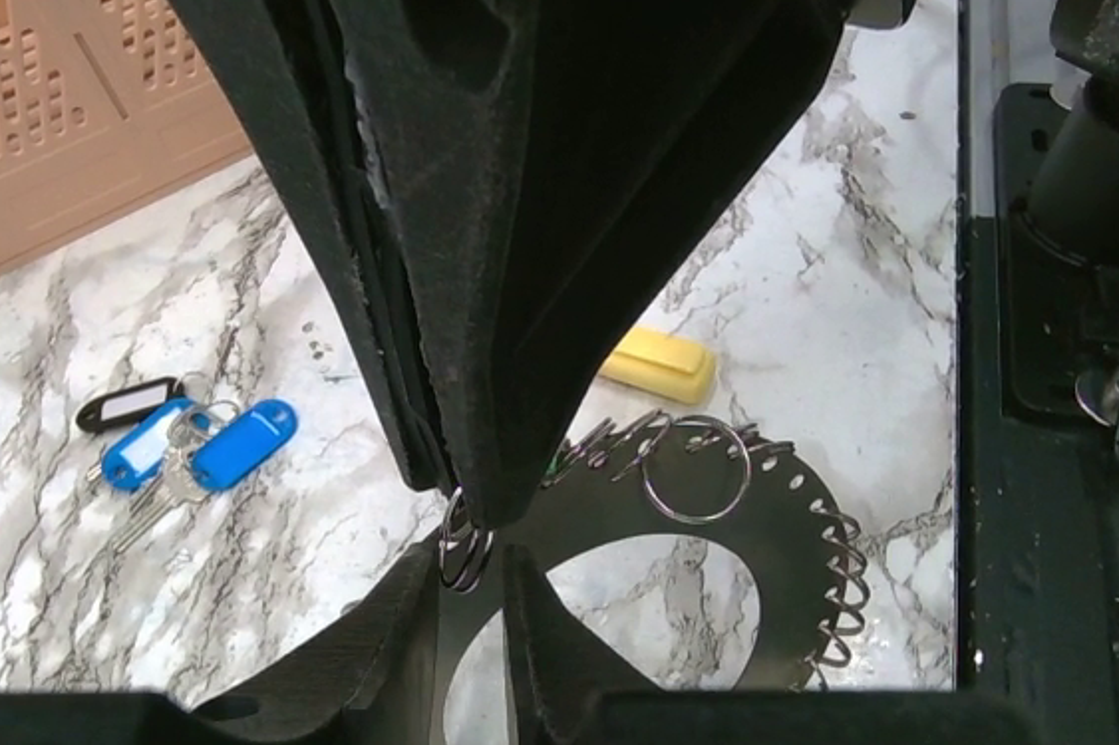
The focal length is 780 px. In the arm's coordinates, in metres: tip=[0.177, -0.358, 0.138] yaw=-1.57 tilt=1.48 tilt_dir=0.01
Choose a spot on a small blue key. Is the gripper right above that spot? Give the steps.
Small blue key: pixel (263, 430)
Where the gripper would land: (470, 563)
Gap right in the image ≈ -0.109 m
Gap up in the image ≈ 0.125 m
Image right, in the arm's axes = (cos(yaw), sin(yaw)) = (cos(-1.57), sin(-1.57)) = (0.001, -1.000)
Image up, in the arm's axes = (-sin(yaw), cos(yaw)) = (1.000, 0.001)
Move = gap right × image right + gap up × image up = -0.109 × (0.001, -1.000) + 0.125 × (1.000, 0.001) = (0.125, 0.109) m
Target = tip + move = (0.177, -0.358) + (0.125, 0.109) = (0.302, -0.249) m
Length of the move = √(0.125² + 0.109²) = 0.166 m
Lined up (within 0.02 m)? 0.166 ≥ 0.02, so no
